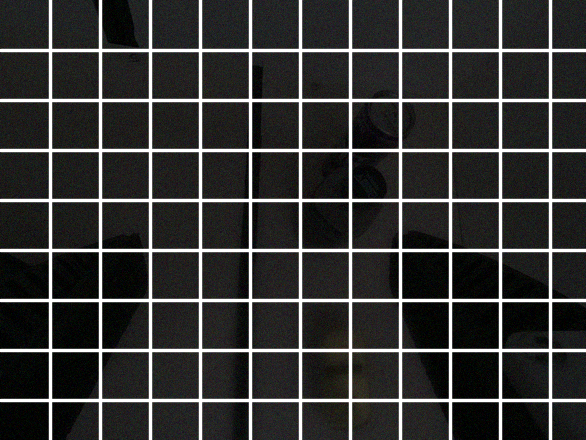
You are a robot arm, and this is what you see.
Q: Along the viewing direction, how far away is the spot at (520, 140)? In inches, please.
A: 17
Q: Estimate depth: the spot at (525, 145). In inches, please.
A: 17
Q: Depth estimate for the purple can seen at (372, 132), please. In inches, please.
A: 15
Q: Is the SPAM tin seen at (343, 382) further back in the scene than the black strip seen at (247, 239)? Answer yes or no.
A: No
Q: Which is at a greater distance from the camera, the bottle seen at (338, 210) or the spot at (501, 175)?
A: spot at (501, 175)
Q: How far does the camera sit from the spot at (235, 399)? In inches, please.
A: 16
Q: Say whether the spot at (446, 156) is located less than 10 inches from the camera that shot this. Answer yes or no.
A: No
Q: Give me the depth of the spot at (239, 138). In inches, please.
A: 19
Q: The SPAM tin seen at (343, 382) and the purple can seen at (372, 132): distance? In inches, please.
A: 11
